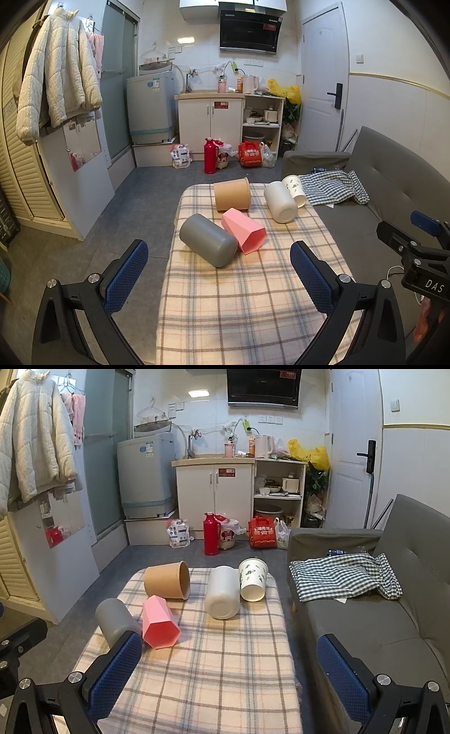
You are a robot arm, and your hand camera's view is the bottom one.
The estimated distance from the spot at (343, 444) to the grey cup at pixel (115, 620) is 2.06 meters.
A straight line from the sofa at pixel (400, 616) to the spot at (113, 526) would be 2.20 meters long.
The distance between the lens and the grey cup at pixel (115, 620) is 0.32 meters.
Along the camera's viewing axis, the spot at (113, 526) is 1.80 meters out.
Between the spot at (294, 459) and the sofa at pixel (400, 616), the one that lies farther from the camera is the spot at (294, 459).
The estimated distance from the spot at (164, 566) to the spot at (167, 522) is 1.56 meters.
